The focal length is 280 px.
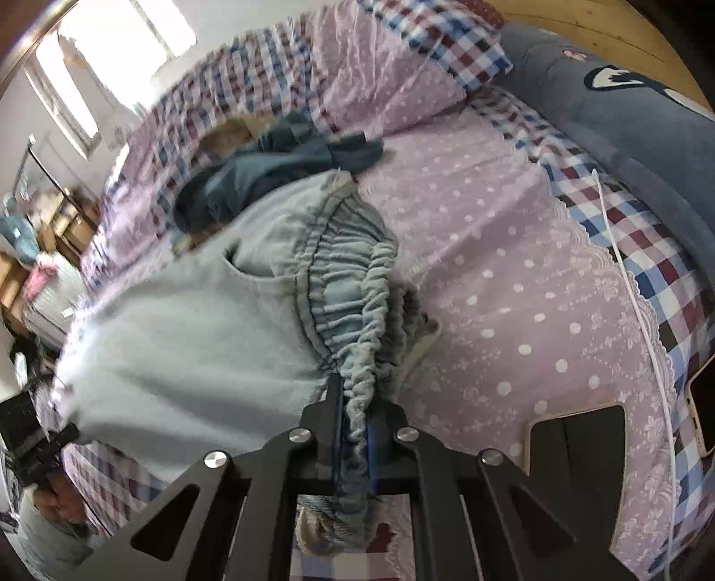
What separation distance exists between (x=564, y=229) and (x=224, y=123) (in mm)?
658

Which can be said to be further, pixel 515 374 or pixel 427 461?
pixel 515 374

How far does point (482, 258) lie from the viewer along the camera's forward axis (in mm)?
217

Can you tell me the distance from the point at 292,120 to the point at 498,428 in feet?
1.950

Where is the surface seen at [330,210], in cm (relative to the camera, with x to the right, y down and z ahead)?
(-1.3, -5.7, 15.1)

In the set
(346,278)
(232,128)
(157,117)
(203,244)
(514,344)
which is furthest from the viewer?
(157,117)

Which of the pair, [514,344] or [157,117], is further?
[157,117]

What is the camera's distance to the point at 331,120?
1.473 feet

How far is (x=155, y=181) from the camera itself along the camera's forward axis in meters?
0.566

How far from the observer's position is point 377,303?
4.75 inches

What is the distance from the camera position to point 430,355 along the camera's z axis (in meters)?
0.182

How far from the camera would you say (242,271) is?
0.192 meters

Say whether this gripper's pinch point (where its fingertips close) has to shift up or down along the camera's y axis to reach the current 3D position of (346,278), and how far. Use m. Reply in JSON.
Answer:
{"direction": "up", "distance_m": 0.051}

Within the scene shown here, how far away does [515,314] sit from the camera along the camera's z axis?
0.574 feet

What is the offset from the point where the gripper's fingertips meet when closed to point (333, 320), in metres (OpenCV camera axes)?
(-0.010, -0.031, 0.002)

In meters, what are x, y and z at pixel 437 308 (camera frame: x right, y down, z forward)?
(0.065, 0.000, 0.206)

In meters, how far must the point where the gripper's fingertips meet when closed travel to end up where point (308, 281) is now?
0.056

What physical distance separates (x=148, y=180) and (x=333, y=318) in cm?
83.7

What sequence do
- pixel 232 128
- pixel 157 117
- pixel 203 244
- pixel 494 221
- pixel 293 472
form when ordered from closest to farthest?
pixel 293 472 < pixel 494 221 < pixel 203 244 < pixel 232 128 < pixel 157 117

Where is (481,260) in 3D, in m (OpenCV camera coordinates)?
(0.110, -0.041, 0.216)

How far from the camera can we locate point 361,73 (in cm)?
41.0

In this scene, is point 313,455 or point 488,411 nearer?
point 313,455

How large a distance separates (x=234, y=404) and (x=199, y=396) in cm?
3.5

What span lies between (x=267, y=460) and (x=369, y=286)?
0.282 ft

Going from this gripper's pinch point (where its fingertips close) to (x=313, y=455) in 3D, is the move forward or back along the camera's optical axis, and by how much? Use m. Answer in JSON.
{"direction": "back", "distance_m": 0.059}

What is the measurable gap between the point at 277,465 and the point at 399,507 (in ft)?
0.398

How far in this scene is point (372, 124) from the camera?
1.371ft
